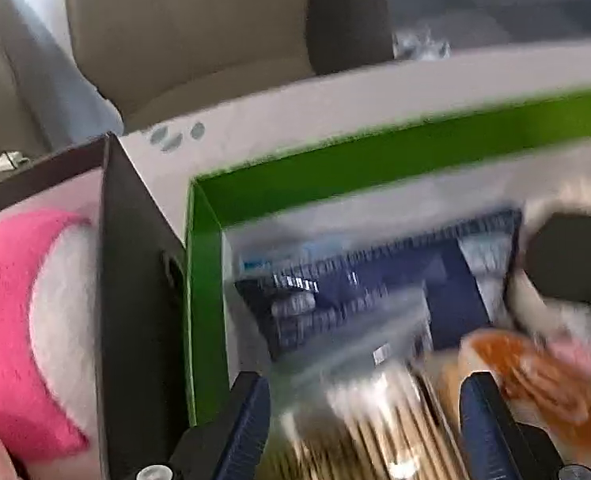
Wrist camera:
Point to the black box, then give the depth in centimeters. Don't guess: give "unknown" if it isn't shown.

(133, 289), 14.3 centimeters

